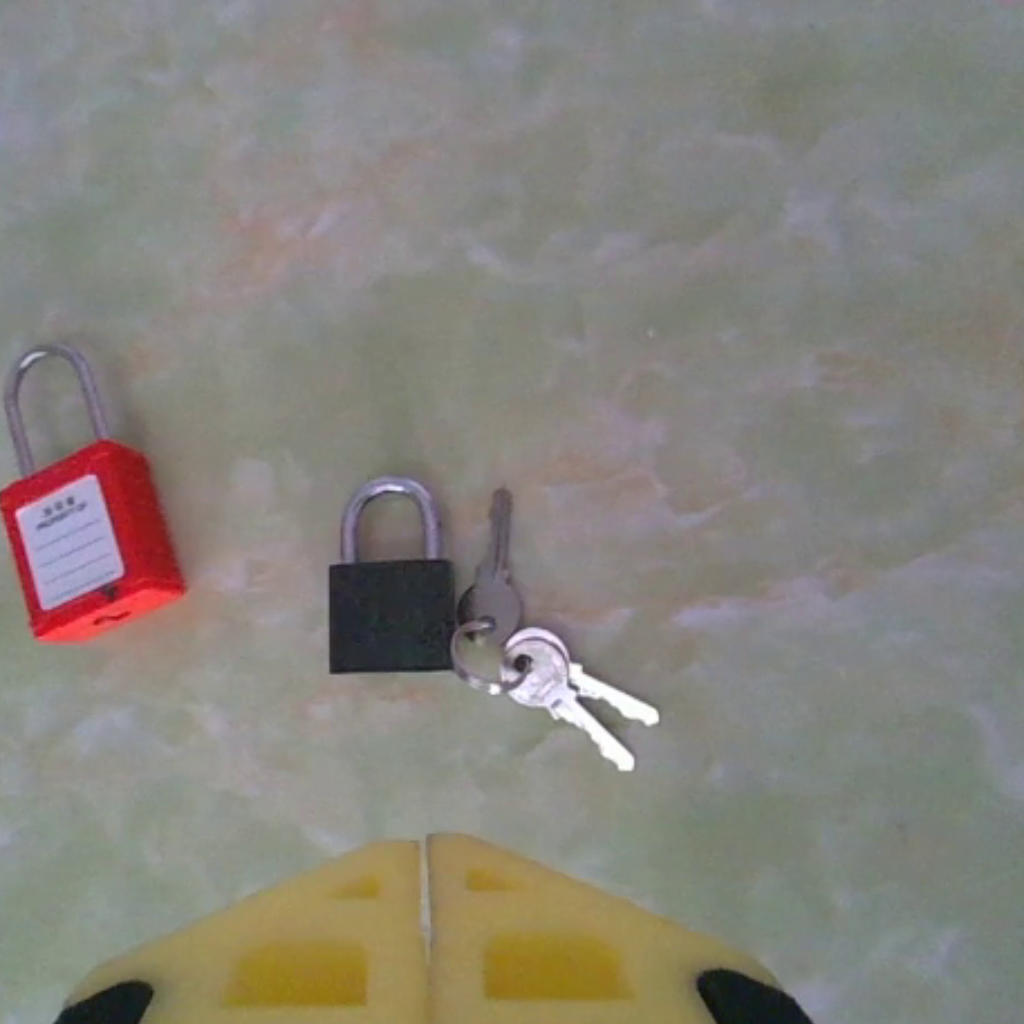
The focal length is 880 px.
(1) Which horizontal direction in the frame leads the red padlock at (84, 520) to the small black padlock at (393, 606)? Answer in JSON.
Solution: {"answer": "right"}
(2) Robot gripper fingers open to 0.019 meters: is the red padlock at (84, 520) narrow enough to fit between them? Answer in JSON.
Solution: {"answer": false}
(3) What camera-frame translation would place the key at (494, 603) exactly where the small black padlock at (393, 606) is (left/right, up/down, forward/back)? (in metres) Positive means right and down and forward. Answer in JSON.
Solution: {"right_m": -0.025, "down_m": 0.000, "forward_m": -0.002}
